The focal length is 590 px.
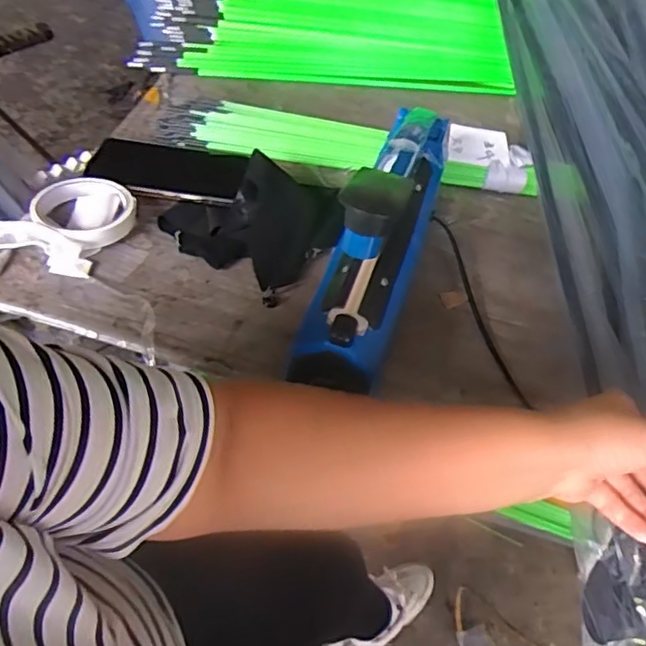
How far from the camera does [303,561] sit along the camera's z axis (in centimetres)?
67.7

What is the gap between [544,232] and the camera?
0.624 metres

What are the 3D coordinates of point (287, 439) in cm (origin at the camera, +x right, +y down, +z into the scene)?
(-2.0, 6.6, 33.7)

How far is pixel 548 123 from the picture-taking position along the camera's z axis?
0.708 meters

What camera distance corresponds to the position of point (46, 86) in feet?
6.536

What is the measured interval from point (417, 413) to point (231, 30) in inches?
24.96

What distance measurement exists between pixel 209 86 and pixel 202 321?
1.207 feet

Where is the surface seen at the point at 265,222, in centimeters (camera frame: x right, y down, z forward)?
(-5.5, -9.5, 56.1)

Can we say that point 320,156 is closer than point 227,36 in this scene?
Yes

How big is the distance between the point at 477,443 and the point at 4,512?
24.5 centimetres

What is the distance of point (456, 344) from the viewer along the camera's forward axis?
0.519 meters

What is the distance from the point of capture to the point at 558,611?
112.3 cm

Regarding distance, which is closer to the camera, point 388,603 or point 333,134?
point 333,134

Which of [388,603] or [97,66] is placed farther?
[97,66]

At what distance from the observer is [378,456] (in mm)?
344

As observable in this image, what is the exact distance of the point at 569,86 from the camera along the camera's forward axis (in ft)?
2.350

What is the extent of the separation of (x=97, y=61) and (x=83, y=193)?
1863 mm

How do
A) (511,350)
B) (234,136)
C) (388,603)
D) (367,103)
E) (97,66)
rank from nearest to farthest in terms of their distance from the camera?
(511,350) < (234,136) < (367,103) < (388,603) < (97,66)

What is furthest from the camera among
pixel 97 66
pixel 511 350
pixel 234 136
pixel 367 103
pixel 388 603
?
pixel 97 66

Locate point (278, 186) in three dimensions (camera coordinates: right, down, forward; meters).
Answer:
(-0.043, -0.134, 0.577)

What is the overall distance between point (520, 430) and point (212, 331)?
26.3 centimetres

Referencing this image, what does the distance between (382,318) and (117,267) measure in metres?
0.248

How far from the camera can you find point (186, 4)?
2.637ft
